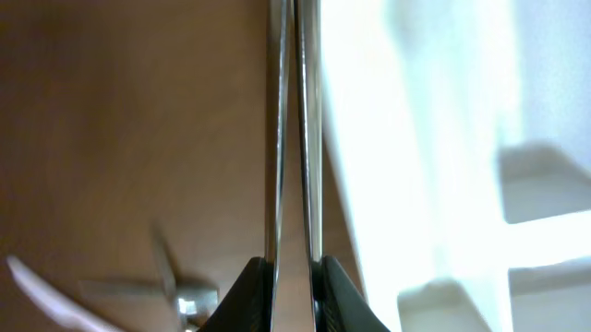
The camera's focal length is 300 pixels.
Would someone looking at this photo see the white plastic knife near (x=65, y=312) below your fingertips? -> Yes.
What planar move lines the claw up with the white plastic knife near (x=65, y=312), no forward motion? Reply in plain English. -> 0.228 m to the left and 0.186 m down.
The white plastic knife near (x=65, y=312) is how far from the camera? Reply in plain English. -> Depth: 0.293 m.
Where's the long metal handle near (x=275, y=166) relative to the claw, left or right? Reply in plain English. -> I'd say left.
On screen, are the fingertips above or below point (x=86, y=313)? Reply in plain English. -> The fingertips appear above point (x=86, y=313) in the photo.
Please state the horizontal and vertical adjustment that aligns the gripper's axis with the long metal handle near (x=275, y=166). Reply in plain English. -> Move 0.017 m to the left and 0.038 m down.
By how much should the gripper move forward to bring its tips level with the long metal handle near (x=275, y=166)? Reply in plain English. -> Roughly 0.155 m ahead of the tips.
